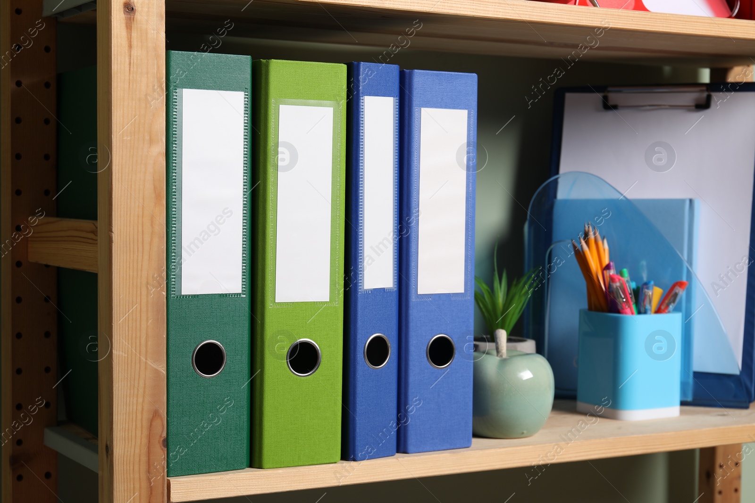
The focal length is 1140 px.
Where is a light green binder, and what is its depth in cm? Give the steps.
Position in the image: (297, 262)
Edge pixels: (297, 465), (300, 63)
Size in the image = sqrt((300 - 297)^2 + (465 - 63)^2) = 402 px
Physical size ≈ 30.7 cm
Distance = focal length * physical size / size in the image = 1140 * 30.7 / 402 = 87.1 cm
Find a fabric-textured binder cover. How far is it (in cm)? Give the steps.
Position in the image: (207, 262)
Edge pixels: (207, 471), (210, 54)
Size in the image = sqrt((210 - 207)^2 + (471 - 54)^2) = 417 px
Physical size ≈ 30.9 cm
Distance = focal length * physical size / size in the image = 1140 * 30.9 / 417 = 84.5 cm
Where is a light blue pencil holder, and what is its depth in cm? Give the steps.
Position in the image: (629, 365)
Edge pixels: (620, 314), (638, 419)
Size in the image = sqrt((638 - 620)^2 + (419 - 314)^2) = 107 px
Physical size ≈ 9.8 cm
Distance = focal length * physical size / size in the image = 1140 * 9.8 / 107 = 104.4 cm
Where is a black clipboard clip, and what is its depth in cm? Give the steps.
Position in the image: (660, 91)
Edge pixels: (602, 98), (711, 96)
Size in the image = sqrt((711 - 602)^2 + (98 - 96)^2) = 109 px
Physical size ≈ 11.1 cm
Distance = focal length * physical size / size in the image = 1140 * 11.1 / 109 = 116.1 cm
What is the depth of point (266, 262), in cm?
86.5
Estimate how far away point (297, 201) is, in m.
0.871
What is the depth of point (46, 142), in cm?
100.1
